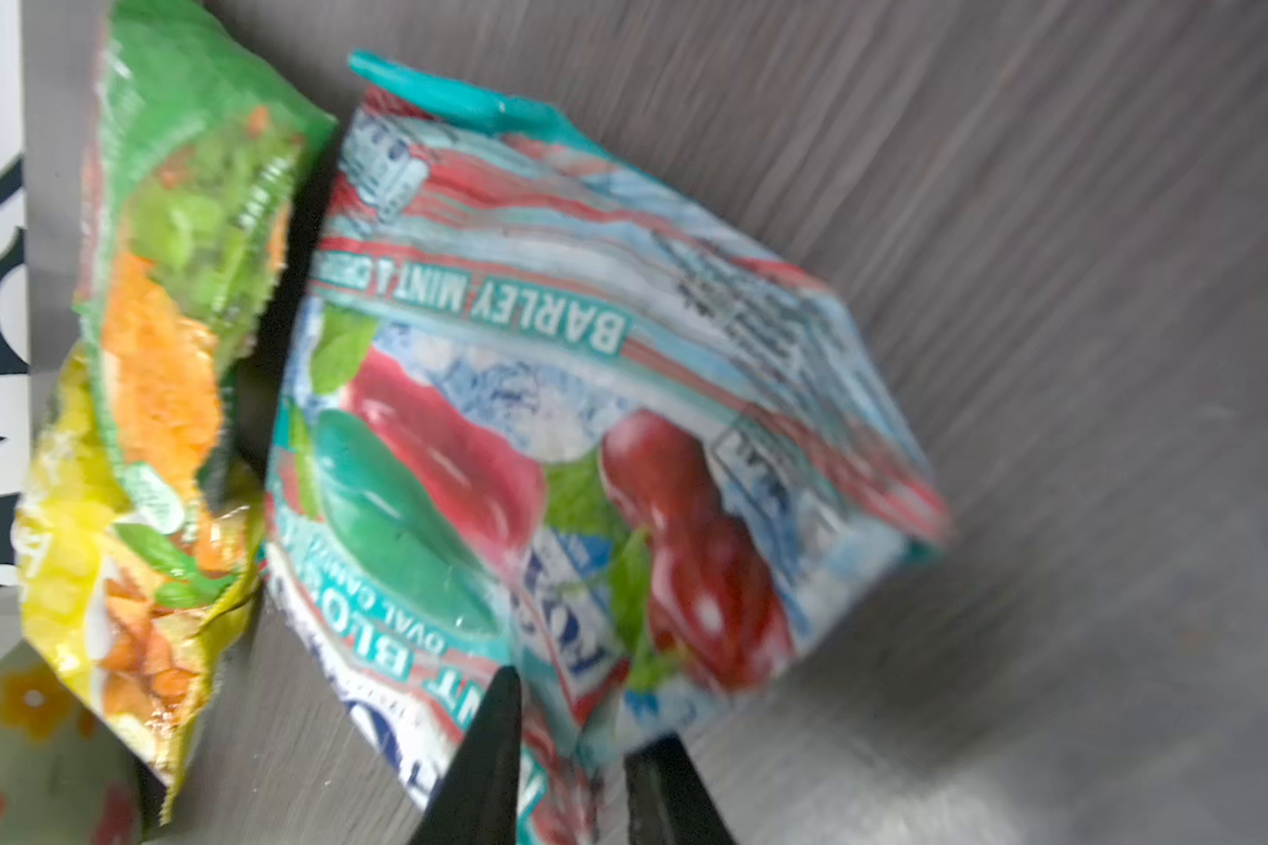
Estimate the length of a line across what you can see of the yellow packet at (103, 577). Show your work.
Physical size ≈ 8.7 cm
Opposite edges: (13, 547), (245, 625)
Size in the image = √((245 − 13)² + (625 − 547)²) = 245 px
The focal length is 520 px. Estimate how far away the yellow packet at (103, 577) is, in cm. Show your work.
Depth = focal length × physical size ÷ size in the image = 520 × 8.7 ÷ 245 = 18.5 cm
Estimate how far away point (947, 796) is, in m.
0.08
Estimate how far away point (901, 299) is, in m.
0.07
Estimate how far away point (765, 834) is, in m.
0.10
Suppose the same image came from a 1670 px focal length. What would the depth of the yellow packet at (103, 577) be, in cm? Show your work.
Depth = focal length × physical size ÷ size in the image = 1670 × 8.7 ÷ 245 = 59.3 cm
